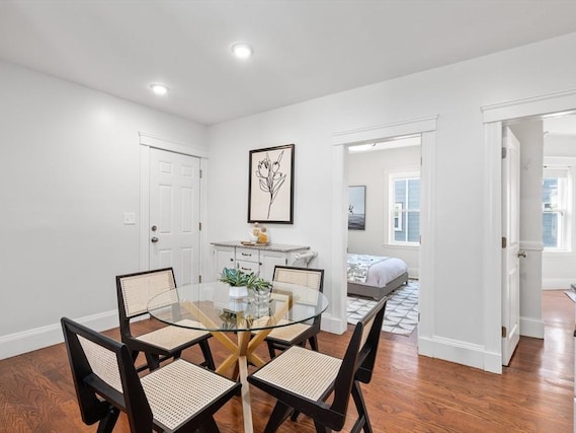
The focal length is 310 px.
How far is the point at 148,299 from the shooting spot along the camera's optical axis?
2.15m

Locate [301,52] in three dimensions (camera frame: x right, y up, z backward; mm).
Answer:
(104, 1301, -2439)

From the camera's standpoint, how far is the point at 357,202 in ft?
22.2

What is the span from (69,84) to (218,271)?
2439 millimetres

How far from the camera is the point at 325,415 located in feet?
4.09

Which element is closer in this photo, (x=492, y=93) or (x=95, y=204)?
(x=492, y=93)

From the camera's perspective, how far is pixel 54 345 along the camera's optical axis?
9.36ft

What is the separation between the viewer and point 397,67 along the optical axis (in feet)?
8.79

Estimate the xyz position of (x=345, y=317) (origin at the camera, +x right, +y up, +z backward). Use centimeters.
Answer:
(62, -108, -329)

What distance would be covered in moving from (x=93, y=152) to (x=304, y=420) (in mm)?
3143

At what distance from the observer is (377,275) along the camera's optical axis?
14.4ft

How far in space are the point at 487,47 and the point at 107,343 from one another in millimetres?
3032

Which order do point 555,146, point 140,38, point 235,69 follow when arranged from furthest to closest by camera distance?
point 555,146 > point 235,69 > point 140,38

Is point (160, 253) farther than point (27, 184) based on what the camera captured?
Yes

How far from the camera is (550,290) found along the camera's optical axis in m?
5.08

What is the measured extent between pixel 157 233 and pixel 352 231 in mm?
4324

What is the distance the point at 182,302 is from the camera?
2.04 m

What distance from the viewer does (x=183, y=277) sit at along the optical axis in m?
4.07

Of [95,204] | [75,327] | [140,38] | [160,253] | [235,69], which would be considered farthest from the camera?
[160,253]

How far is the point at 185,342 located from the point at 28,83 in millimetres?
2730

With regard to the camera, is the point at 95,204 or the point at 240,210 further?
the point at 240,210

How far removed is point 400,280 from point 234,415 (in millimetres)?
3878

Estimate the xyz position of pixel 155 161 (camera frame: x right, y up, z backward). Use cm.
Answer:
(-163, 67, -375)
